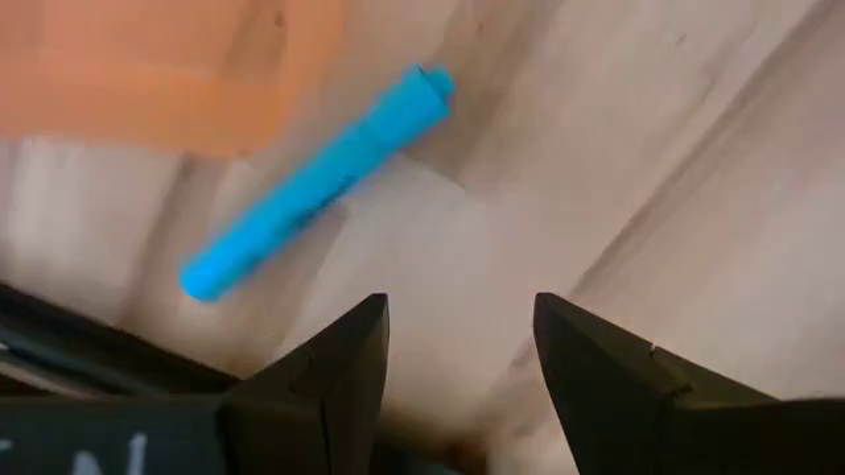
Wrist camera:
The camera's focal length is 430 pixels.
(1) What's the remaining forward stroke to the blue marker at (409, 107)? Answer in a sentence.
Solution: Measured along the approach axis, the fingertips are short of the blue marker at (409, 107) by 39 millimetres.
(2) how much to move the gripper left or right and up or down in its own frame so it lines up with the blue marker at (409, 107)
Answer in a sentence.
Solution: The in-plane displacement from the gripper axis to the blue marker at (409, 107) amounts to 15 millimetres to the left and 49 millimetres up.
